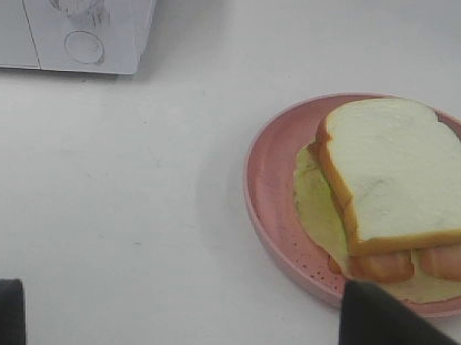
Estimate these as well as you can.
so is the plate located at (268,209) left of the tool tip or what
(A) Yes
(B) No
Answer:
B
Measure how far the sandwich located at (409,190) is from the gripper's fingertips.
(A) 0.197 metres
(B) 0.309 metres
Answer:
B
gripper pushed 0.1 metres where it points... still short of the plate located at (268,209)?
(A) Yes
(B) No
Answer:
A
